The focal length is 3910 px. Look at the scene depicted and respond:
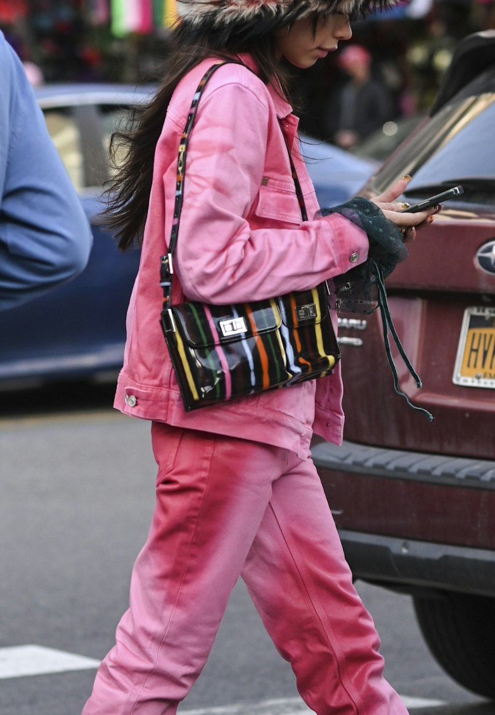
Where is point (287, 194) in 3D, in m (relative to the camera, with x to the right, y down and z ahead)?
(0.07, -0.29, 6.92)

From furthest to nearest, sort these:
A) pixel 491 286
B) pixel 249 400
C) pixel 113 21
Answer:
pixel 113 21, pixel 491 286, pixel 249 400

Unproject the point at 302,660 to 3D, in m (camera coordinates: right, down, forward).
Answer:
(0.10, 0.56, 7.16)

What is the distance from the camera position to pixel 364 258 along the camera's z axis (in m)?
6.88

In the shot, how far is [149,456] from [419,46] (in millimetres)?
20821

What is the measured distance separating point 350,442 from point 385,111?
87.2 ft

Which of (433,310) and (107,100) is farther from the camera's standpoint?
(107,100)

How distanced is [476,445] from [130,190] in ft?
6.92

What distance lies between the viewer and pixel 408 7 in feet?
123

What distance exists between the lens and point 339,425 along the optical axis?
24.0 ft

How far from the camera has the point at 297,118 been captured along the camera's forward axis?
7.11 m

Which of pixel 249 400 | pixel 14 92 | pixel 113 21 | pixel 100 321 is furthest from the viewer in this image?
pixel 113 21

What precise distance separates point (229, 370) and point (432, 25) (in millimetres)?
33818

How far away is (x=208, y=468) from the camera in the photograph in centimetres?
685

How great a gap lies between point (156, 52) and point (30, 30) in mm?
1606

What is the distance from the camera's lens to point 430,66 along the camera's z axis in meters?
39.8

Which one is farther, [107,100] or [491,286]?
[107,100]

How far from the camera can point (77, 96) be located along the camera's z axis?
73.8 ft

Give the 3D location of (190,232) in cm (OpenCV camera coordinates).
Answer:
(-10, -21, 660)

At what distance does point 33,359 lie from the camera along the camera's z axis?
2206 centimetres

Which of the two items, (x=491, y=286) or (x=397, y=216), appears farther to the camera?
(x=491, y=286)

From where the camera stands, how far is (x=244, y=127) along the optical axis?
668 cm

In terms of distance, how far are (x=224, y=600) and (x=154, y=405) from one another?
1.41 ft
